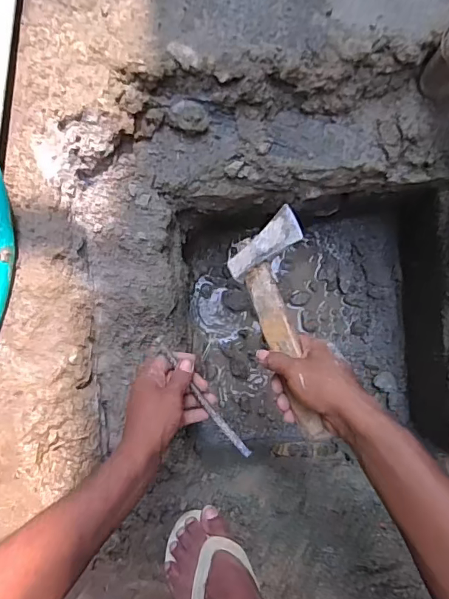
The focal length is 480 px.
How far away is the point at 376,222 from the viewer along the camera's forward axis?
91.0 cm

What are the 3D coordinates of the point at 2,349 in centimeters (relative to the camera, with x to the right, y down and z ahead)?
(-28.6, 6.7, 58.8)

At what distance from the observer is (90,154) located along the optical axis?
0.632 metres

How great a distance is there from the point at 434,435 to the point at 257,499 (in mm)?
334

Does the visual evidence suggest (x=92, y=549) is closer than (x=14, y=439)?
Yes

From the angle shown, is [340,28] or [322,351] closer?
[322,351]

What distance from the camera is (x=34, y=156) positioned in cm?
60.7

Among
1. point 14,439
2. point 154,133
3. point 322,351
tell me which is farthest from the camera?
point 154,133

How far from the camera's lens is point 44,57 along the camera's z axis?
609 millimetres

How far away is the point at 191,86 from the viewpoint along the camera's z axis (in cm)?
64.6

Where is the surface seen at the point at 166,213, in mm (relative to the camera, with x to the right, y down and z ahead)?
(-84, -113, 677)

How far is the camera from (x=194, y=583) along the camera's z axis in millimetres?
552

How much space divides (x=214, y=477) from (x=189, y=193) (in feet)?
1.376

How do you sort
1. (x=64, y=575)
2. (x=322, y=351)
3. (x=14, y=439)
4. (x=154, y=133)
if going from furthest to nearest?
(x=154, y=133) > (x=14, y=439) > (x=322, y=351) > (x=64, y=575)

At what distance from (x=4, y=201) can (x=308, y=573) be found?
0.618 metres

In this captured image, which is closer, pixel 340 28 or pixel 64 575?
pixel 64 575

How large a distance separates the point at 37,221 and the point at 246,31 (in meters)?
0.339

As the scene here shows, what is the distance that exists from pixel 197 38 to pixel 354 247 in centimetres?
46.4

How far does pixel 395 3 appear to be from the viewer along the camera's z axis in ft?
2.028

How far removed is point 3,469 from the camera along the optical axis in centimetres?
57.8

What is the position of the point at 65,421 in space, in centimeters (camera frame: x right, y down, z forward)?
(-21.1, 16.5, 60.2)

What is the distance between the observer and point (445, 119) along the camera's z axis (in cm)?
67.0

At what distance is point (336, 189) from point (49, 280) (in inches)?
16.60
